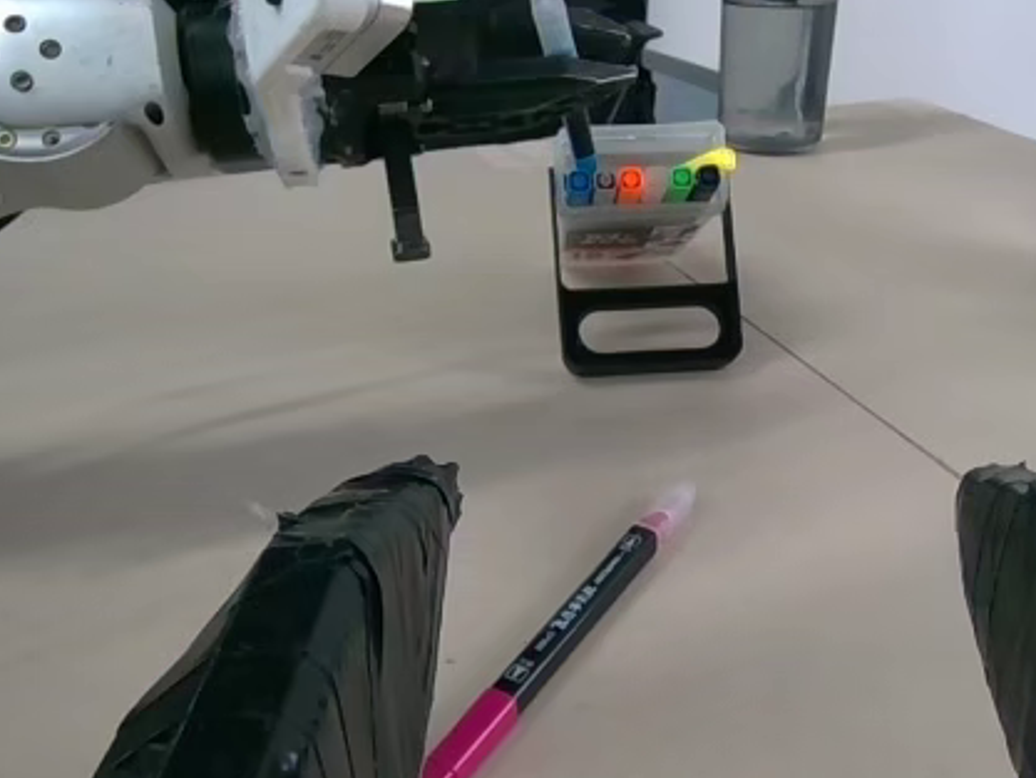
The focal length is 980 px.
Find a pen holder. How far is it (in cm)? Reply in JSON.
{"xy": [624, 219], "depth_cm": 40.0}
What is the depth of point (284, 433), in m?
0.376
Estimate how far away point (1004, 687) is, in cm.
9.0
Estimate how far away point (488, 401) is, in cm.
39.6
